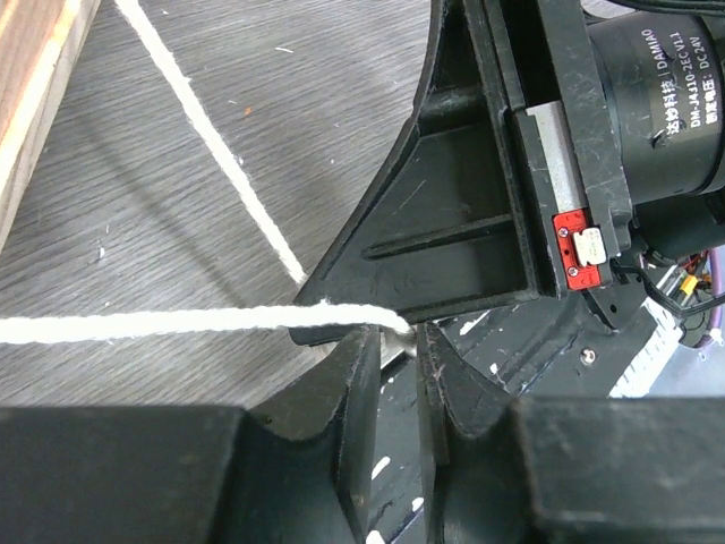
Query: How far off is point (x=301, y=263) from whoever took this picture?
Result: ~9.9 in
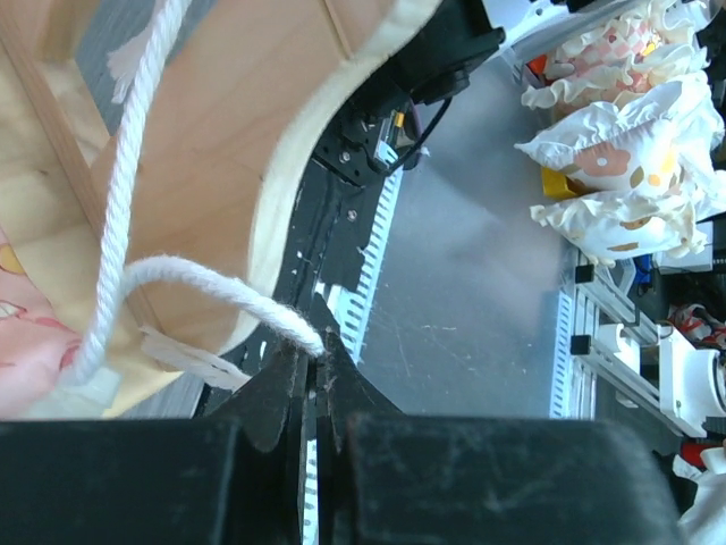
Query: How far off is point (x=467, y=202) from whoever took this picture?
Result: ~24.0 in
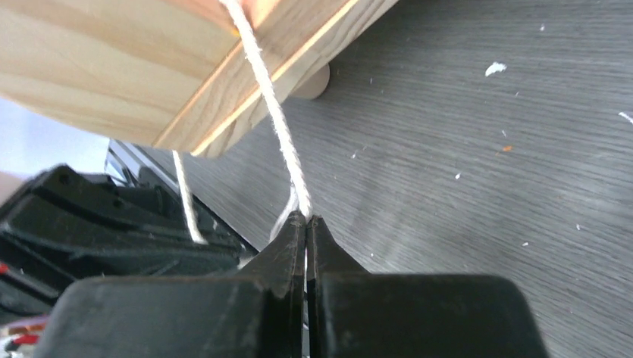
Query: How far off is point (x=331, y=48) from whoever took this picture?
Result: ~5.9 in
